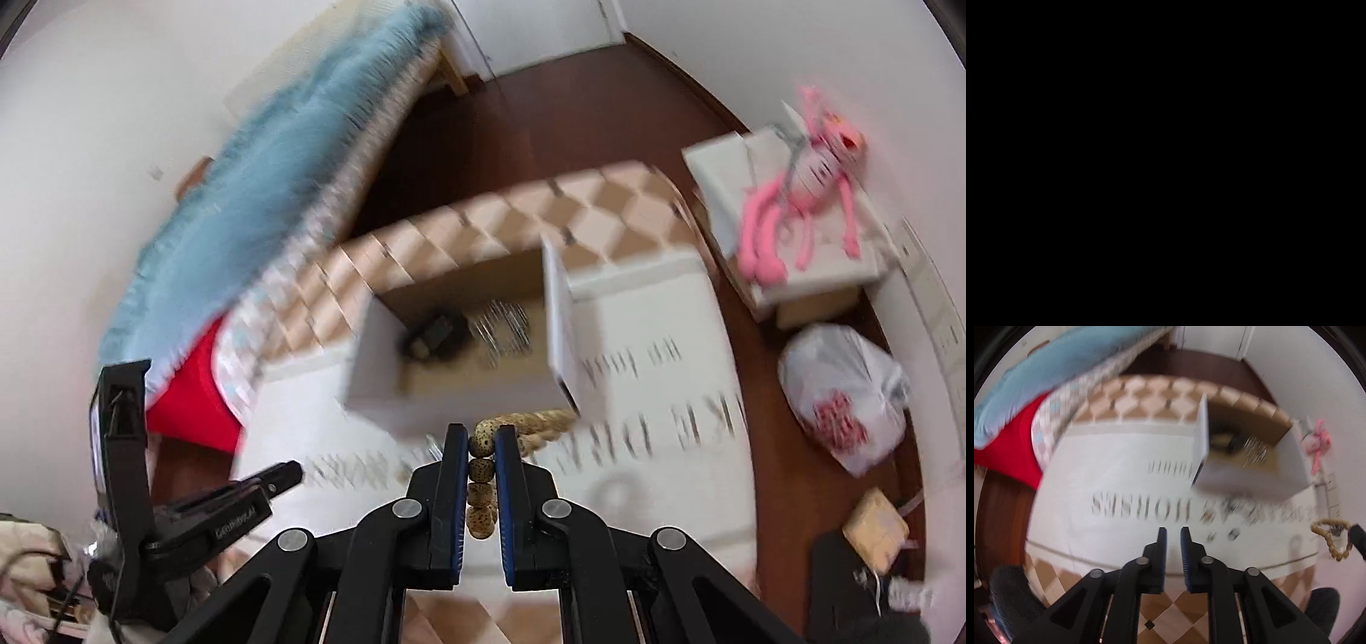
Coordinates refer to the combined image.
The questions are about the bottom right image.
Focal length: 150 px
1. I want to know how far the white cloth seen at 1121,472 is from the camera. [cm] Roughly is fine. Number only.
22
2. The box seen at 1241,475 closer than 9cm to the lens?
No
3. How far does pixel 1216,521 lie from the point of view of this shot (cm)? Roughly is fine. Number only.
20
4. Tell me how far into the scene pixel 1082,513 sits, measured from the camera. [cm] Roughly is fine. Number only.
19
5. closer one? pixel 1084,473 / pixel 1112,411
pixel 1084,473
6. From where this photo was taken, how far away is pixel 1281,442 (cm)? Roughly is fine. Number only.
22
